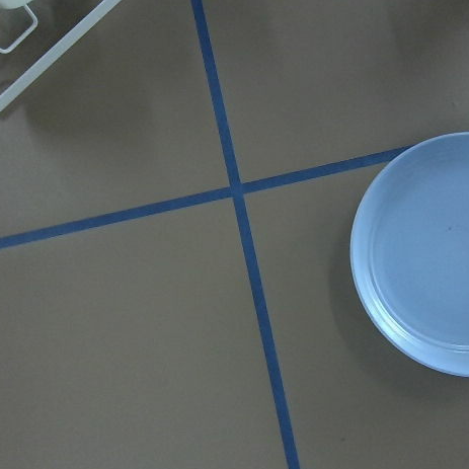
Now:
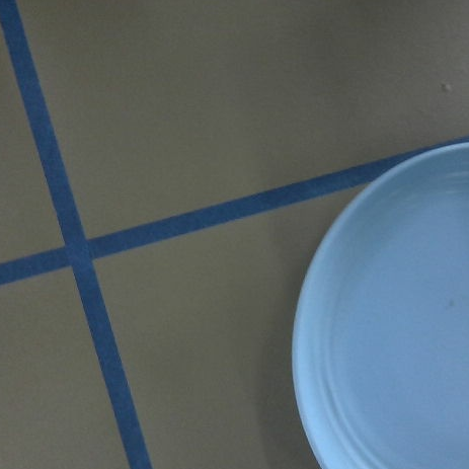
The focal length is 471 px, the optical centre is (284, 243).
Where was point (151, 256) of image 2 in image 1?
[275, 194]
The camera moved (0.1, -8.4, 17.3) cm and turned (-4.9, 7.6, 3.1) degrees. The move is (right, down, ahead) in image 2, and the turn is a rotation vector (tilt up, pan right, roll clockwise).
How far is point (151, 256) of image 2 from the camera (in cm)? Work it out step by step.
Same point in image 1: (275, 194)
Lens distortion: small
With the camera's turn undone = (275, 194) rotated by (4.9, -7.6, -3.1) degrees = (208, 154)
Disparity in y = 154 - 256 = -102 px
Pixels from centre = 154 - 243 = -89 px
Depth = (focal length × move down - pixels from centre × move ahead) / disparity = (471 × (-8.4) - (-89) × 17.3) / (-102) = (-3956.4 - (-1539.7)) / (-102) = -2416.7 / (-102) = 23.7 cm
